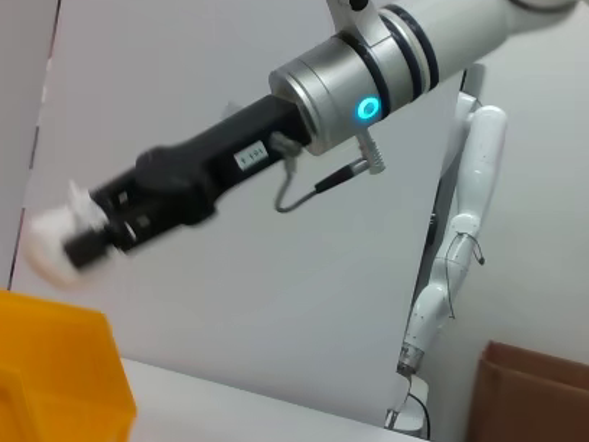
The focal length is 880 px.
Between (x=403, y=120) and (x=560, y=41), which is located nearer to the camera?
(x=403, y=120)

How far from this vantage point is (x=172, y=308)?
0.881 metres

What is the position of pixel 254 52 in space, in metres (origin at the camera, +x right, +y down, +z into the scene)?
(-0.038, -0.159, 0.830)

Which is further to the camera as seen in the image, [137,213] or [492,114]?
[492,114]

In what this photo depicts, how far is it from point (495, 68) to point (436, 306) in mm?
843

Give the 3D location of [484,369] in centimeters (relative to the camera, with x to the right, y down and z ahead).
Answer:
(54.2, 42.3, 252.8)

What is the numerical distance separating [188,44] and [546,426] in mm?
1920

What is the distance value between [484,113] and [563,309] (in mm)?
810

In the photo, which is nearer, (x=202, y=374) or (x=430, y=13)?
(x=430, y=13)

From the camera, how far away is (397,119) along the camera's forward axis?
822mm

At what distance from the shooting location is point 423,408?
2.595 m

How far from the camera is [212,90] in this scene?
2.759 ft

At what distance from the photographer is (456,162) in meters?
2.352

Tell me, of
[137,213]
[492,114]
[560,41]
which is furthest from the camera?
[560,41]

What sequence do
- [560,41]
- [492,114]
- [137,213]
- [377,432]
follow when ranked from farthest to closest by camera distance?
1. [560,41]
2. [492,114]
3. [377,432]
4. [137,213]

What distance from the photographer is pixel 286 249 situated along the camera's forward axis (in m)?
0.858

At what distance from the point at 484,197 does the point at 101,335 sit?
70.79 inches

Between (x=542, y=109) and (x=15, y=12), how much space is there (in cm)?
212.5

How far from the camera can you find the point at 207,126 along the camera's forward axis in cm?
84.8

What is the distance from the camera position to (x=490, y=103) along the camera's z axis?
266.8 centimetres

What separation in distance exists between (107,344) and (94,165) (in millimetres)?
330

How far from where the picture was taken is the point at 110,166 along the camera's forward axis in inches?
34.09

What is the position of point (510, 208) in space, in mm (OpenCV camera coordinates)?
(663, -38, 2712)
